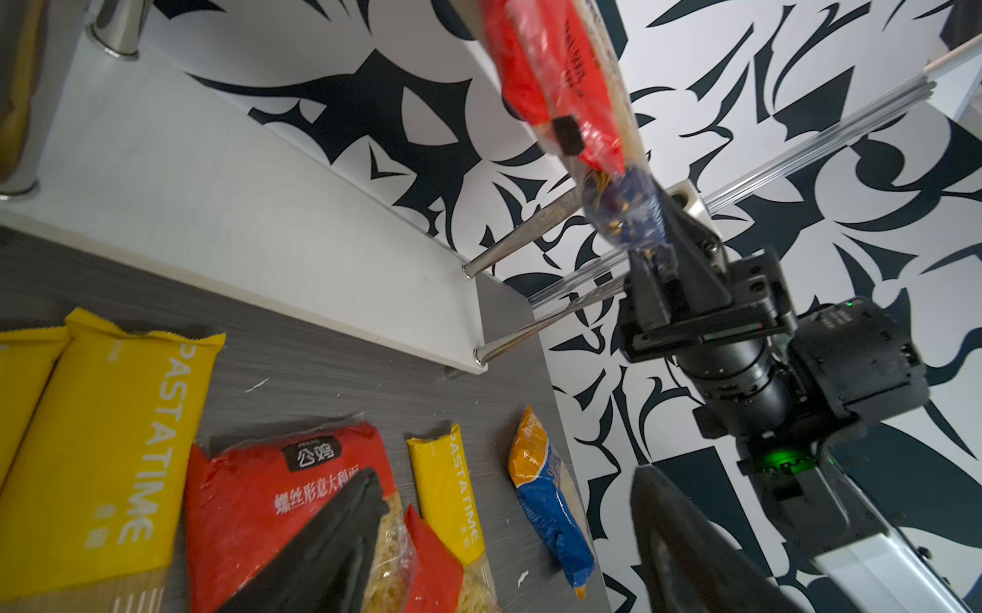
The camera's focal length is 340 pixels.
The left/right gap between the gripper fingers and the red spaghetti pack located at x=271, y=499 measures 6.9 in to the left.
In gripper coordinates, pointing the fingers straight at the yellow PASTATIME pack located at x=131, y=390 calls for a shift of 10.0 in to the left and 2.9 in down.
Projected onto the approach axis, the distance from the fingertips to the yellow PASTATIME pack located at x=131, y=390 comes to 4.8 in.
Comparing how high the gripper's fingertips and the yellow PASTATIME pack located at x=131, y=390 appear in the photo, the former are lower.
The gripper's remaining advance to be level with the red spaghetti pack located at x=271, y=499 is 4.1 in.
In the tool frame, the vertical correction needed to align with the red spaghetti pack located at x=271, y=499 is 6.3 in down.
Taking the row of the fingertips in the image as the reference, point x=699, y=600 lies below it.
